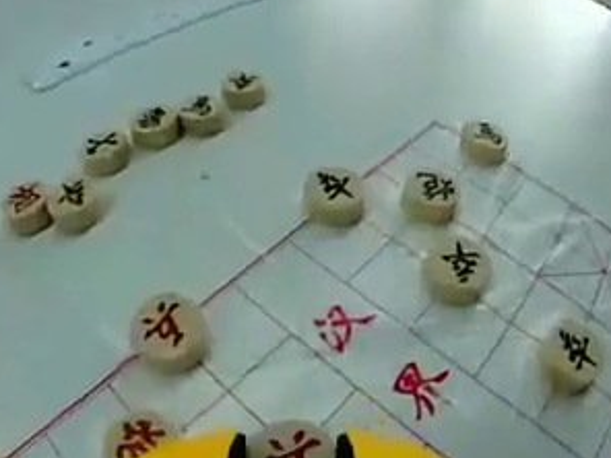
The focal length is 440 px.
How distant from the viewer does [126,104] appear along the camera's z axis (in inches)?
9.69

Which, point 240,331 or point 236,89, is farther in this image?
point 236,89

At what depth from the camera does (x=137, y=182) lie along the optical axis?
0.199m

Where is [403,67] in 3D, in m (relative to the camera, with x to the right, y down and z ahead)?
(0.070, -0.113, 0.285)

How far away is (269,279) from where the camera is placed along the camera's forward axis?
0.546 feet

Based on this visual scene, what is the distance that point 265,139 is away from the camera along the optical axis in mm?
223

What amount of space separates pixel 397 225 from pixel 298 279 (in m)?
0.052

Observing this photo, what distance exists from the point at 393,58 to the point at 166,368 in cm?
25.6

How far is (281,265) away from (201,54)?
0.194 metres

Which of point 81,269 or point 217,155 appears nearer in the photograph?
point 81,269

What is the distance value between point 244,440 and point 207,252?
0.083 m

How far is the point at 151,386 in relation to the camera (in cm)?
13.5

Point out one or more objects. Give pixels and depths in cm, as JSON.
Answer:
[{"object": "chessboard", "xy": [494, 322], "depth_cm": 15.6}]

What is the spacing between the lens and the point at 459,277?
15.6 centimetres

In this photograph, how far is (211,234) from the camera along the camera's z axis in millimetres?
180

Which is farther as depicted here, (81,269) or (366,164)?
(366,164)

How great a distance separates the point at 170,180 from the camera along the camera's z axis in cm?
20.1

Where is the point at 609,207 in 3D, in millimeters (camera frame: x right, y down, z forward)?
(174, -13, 203)
